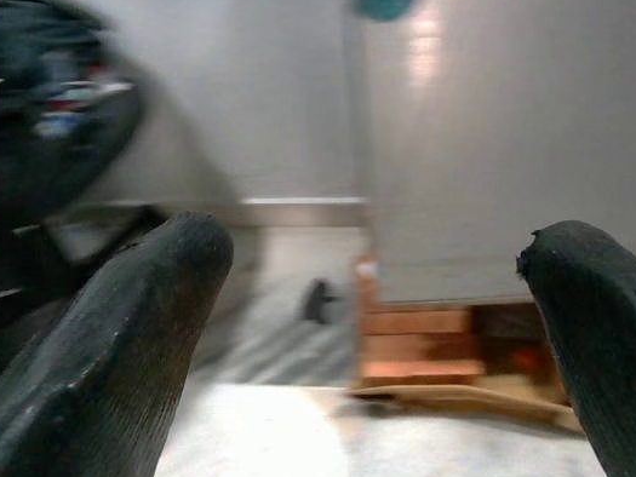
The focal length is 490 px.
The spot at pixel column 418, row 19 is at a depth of 49.3 cm.
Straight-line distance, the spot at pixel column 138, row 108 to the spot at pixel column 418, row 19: 63.7 cm.
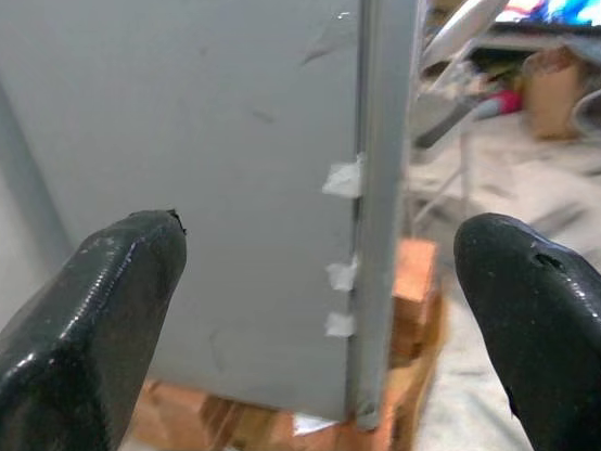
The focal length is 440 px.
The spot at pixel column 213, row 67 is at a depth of 37.0 cm.
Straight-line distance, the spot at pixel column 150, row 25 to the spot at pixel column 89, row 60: 7.9 cm.
